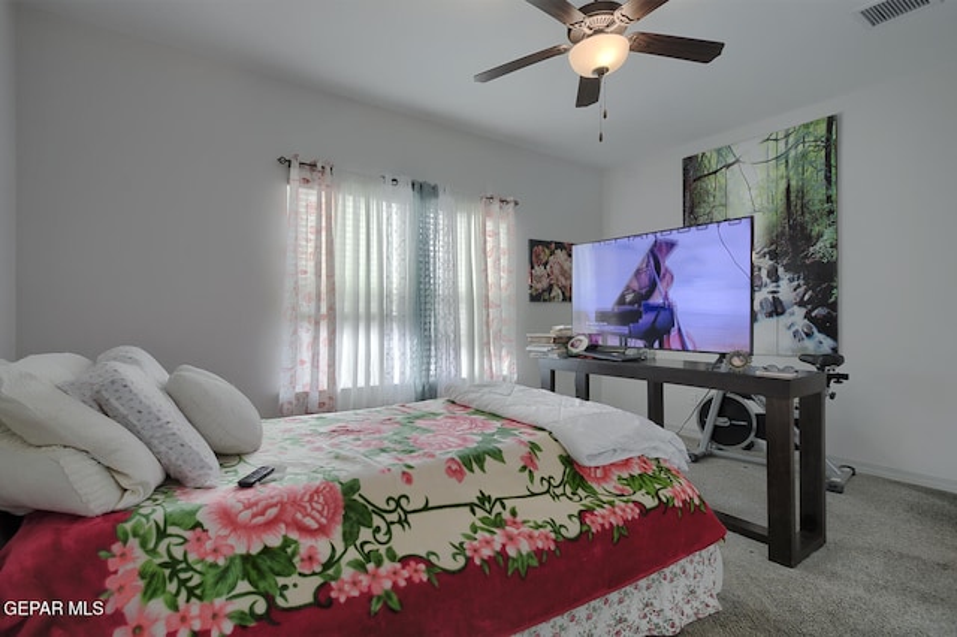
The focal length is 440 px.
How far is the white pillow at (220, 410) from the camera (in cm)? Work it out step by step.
Opposite edges: (181, 365), (253, 452)
Real span across the line of sight ~ 35.7 cm
Span in the image = sqrt((253 - 181)**2 + (452 - 365)**2) = 113 px
Depth = focal length * real span / span in the image = 440 * 35.7 / 113 = 139.0 cm
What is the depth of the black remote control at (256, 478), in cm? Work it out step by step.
Opposite edges: (238, 487), (273, 466)
Real span across the line of sight ~ 11.1 cm
Span in the image = sqrt((273 - 238)**2 + (487 - 466)**2) = 41 px
Depth = focal length * real span / span in the image = 440 * 11.1 / 41 = 119.1 cm
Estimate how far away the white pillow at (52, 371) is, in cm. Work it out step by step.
Opposite edges: (13, 364), (91, 362)
Real span across the line of sight ~ 23.4 cm
Span in the image = sqrt((91 - 13)**2 + (364 - 362)**2) = 78 px
Depth = focal length * real span / span in the image = 440 * 23.4 / 78 = 132.0 cm
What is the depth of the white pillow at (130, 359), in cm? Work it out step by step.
Opposite edges: (98, 355), (167, 381)
Real span across the line of sight ~ 26.5 cm
Span in the image = sqrt((167 - 98)**2 + (381 - 355)**2) = 74 px
Depth = focal length * real span / span in the image = 440 * 26.5 / 74 = 157.6 cm
